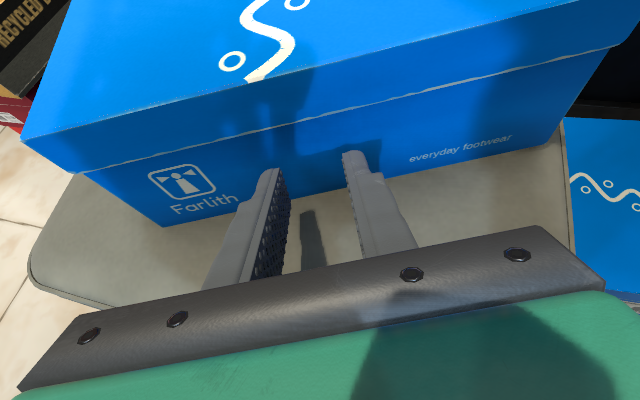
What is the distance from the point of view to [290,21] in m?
0.161

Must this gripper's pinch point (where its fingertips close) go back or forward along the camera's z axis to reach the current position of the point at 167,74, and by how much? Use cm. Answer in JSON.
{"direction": "back", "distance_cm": 2.7}

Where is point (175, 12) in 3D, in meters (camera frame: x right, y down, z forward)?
(-0.079, -0.102, 0.183)

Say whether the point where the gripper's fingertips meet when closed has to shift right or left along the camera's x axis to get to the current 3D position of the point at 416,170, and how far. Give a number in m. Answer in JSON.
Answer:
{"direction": "right", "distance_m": 0.070}

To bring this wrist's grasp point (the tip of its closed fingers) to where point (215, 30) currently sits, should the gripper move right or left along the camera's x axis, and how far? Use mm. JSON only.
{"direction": "left", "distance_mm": 50}

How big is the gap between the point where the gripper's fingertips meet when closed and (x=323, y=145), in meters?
0.024

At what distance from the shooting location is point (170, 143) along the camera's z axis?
0.567 ft

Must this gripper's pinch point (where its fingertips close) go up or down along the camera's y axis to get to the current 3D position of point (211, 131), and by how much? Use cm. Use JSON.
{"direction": "up", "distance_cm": 2.4}

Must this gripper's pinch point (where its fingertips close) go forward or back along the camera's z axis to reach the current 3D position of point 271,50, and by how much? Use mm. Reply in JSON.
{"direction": "back", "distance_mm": 32}

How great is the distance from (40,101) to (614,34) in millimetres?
275

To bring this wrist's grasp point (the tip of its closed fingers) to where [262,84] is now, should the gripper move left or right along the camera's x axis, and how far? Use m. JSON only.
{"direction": "left", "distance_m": 0.023}

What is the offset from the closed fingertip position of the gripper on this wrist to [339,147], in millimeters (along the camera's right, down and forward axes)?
(14, -20, 15)

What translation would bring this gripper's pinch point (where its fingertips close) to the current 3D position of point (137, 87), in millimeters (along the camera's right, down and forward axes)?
(-83, -42, -28)

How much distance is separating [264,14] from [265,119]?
0.052m

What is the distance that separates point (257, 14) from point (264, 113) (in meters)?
0.051

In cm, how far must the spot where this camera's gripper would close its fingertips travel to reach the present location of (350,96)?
4.8

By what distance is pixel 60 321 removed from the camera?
664 mm

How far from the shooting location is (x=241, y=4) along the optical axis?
0.575ft

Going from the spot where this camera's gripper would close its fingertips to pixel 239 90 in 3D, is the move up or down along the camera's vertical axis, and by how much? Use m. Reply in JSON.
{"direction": "up", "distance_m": 0.038}

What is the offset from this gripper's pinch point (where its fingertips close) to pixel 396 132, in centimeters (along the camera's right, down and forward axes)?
(4.7, -2.8, 1.1)
